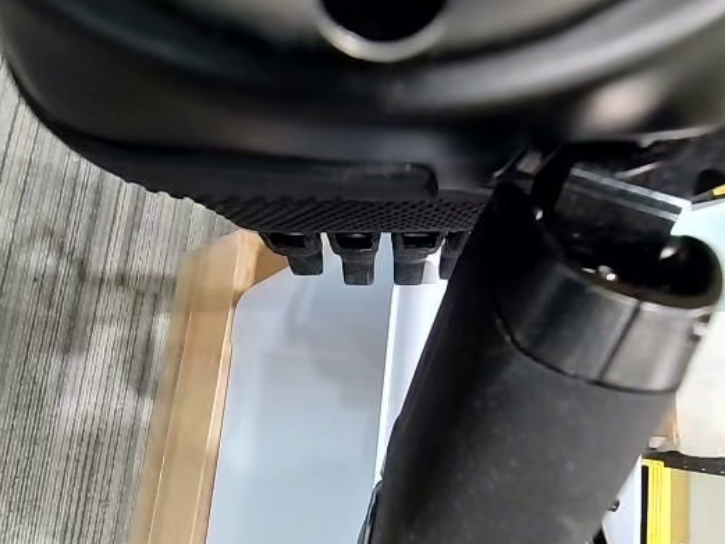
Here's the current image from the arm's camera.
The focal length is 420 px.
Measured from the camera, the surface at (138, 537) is 50 cm away.
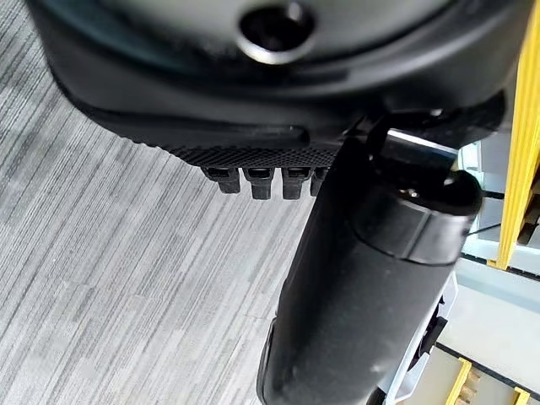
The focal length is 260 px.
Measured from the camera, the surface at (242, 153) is 10 cm away.
